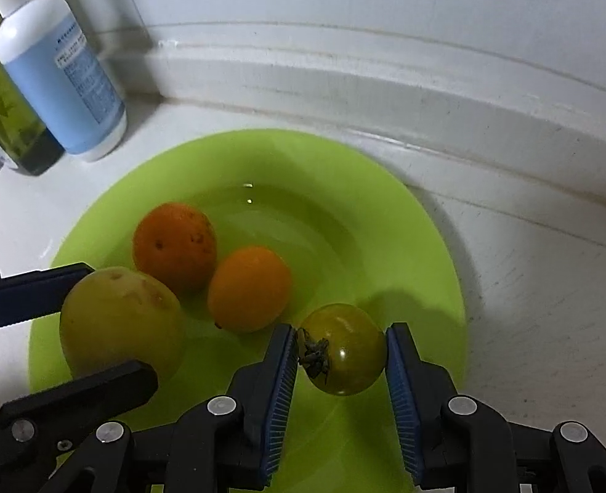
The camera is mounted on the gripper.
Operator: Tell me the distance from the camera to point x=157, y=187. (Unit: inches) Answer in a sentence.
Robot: Its depth is about 8 in.
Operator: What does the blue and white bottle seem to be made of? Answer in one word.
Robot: Plastic
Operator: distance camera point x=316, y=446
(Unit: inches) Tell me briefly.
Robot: Roughly 5 in.
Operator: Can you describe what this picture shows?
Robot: Black gripper fingers hold a small greenish tomato and a larger yellowish round fruit over a green plate with two orange fruits, with bottles standing nearby on a white counter.
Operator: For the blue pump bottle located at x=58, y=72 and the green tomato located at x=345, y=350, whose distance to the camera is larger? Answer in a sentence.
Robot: The blue pump bottle is further.
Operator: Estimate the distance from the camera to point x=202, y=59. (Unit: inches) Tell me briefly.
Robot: 9 in, roughly.
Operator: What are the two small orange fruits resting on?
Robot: They are resting on a green plate.
